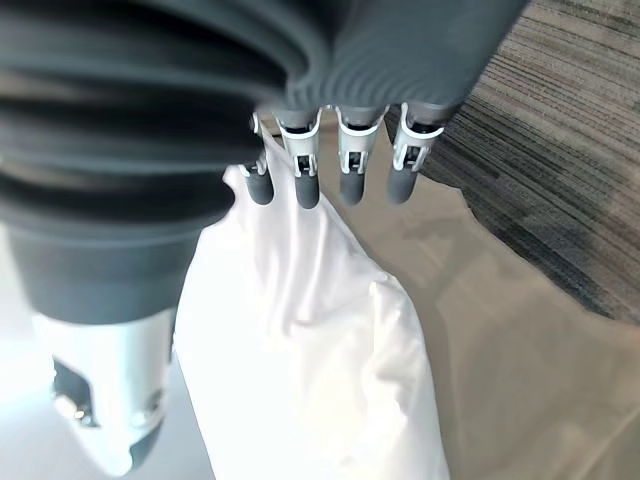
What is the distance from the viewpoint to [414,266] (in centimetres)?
37.1

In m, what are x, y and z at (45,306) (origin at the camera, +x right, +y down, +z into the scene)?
(-0.049, 0.010, 0.059)

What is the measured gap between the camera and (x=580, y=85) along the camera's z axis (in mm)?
495

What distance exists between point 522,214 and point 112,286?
2.287ft

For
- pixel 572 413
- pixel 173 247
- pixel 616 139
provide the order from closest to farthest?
1. pixel 173 247
2. pixel 572 413
3. pixel 616 139

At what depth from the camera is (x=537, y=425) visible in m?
0.264

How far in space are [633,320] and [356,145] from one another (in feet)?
2.004

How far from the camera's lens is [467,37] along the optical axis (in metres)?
0.061

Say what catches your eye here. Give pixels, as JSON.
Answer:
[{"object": "hanging duvet", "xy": [320, 361]}]

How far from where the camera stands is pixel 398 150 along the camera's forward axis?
0.136 m

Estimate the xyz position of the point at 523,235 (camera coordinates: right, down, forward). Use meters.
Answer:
(0.410, -0.037, 0.595)

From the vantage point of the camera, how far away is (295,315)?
32.4 cm

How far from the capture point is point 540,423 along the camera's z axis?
0.265 metres

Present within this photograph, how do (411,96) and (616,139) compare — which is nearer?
(411,96)

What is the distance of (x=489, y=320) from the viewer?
33.2 cm

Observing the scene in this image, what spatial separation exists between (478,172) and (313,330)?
0.541 metres

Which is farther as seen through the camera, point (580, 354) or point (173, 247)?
point (580, 354)

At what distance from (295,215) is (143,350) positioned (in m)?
0.294
